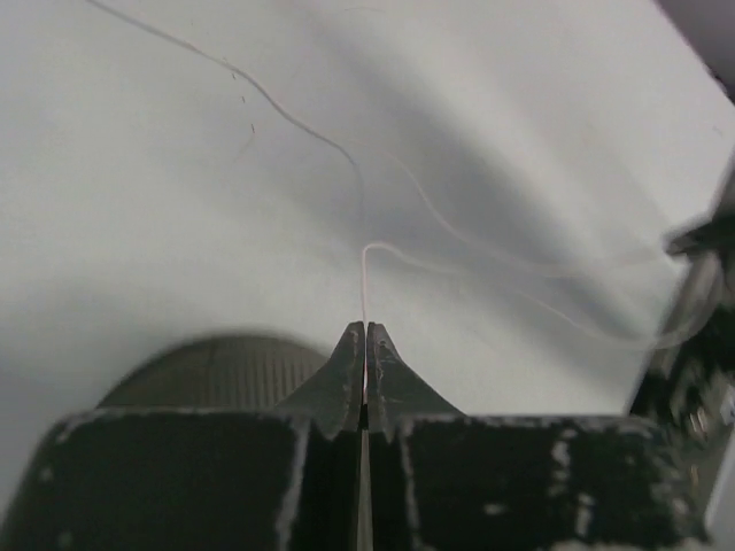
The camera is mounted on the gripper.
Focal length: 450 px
point (620, 76) camera range	16.9 in
point (485, 110) → point (620, 76) length	6.7 in
point (628, 170) / point (470, 296) distance	8.6 in
camera-to-point (470, 296) distance	13.9 in
